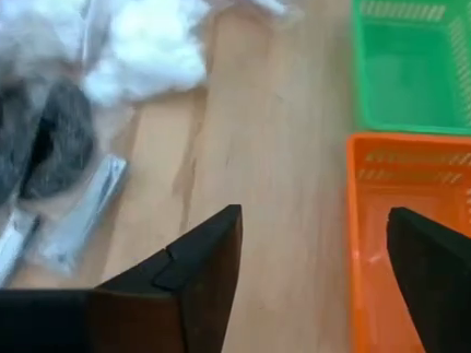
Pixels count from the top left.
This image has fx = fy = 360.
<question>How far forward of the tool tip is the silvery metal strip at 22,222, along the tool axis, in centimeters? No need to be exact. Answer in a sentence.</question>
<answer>To be level with the silvery metal strip at 22,222, the gripper must still advance 10 cm.</answer>
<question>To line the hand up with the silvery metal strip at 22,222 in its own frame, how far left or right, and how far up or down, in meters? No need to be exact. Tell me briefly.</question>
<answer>Shift 0.18 m to the left and 0.06 m down.</answer>
